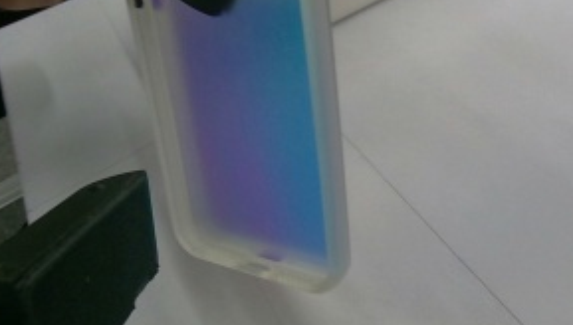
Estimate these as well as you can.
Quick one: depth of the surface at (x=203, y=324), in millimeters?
225 millimeters
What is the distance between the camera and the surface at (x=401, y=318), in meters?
0.202 meters
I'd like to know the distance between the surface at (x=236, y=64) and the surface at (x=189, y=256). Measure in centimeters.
14.6 centimeters
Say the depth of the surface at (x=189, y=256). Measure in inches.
9.9 inches
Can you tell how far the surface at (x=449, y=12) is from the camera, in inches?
12.7 inches
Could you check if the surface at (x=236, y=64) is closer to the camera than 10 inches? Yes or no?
yes
